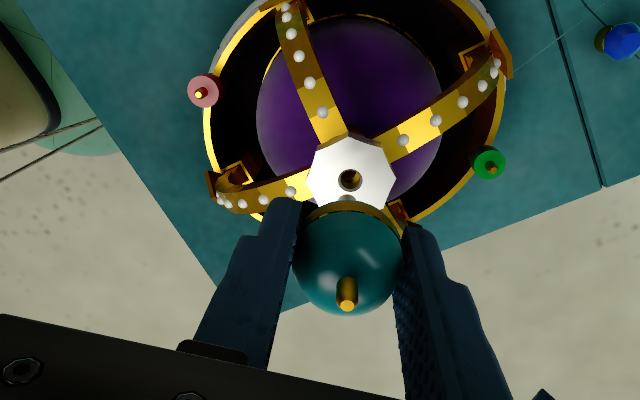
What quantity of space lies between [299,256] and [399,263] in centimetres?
2.9

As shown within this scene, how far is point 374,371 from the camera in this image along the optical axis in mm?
1505

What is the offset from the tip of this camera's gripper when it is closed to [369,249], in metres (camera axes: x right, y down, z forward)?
(0.004, 0.001, -0.028)

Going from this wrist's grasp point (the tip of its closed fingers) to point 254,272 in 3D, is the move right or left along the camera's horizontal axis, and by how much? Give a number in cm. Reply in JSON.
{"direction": "left", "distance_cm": 2.5}

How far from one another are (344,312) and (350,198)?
0.171ft

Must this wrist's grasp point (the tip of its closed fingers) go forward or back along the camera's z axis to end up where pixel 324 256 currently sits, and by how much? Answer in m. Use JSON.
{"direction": "back", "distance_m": 0.027}

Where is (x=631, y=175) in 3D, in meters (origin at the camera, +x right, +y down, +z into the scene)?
(0.233, -0.018, 0.335)

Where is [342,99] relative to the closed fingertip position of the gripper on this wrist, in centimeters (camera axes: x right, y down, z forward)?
(0.3, -6.7, 9.1)

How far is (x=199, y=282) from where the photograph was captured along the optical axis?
140.4cm

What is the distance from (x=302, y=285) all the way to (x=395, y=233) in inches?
1.24

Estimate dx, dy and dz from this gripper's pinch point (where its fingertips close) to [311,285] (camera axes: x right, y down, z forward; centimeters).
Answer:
(-1.2, 1.2, -2.3)

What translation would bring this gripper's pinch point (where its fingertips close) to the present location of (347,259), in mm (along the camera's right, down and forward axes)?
(-2, 3, -29)

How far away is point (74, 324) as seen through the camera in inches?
59.36

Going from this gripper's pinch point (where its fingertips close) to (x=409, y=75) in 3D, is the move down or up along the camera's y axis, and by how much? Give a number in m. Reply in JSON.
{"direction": "up", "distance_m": 0.082}

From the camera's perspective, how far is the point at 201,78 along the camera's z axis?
26.5 centimetres

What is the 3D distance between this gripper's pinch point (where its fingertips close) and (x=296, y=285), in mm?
254

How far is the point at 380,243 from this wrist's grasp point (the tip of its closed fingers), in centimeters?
2.7

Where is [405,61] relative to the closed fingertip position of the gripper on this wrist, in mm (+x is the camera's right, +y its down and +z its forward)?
(38, -90, 97)

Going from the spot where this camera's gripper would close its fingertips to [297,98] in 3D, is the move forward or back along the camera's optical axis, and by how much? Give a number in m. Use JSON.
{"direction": "forward", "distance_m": 0.098}

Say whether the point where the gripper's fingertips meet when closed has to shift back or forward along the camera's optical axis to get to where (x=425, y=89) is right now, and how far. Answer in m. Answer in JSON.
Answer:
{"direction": "forward", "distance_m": 0.102}
